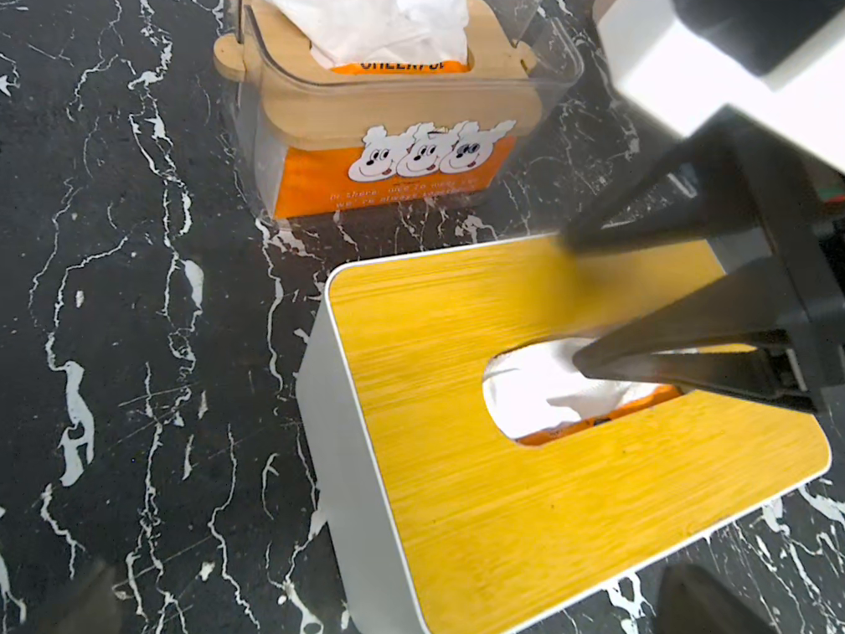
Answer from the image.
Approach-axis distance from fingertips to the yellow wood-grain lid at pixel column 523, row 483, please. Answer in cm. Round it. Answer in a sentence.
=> Looking down the gripper's axis, the fingertips are behind the yellow wood-grain lid at pixel column 523, row 483 by 8 cm.
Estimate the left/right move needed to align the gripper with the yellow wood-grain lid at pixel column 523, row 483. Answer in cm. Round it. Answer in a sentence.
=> The TCP must translate sideways to align with the yellow wood-grain lid at pixel column 523, row 483, by 4 cm to the right.
